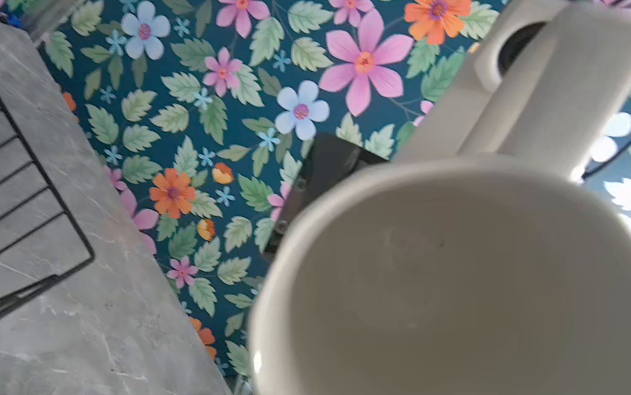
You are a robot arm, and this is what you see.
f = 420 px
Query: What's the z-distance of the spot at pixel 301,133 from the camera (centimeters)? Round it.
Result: Around 74 cm
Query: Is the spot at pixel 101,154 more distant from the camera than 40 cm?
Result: Yes
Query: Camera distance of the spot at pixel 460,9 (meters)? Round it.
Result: Around 0.72 m
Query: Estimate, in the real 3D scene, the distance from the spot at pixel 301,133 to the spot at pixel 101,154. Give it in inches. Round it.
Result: Around 15 in
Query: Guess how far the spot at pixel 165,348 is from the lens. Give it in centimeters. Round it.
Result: Around 59 cm
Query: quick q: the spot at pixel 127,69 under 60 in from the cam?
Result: Yes
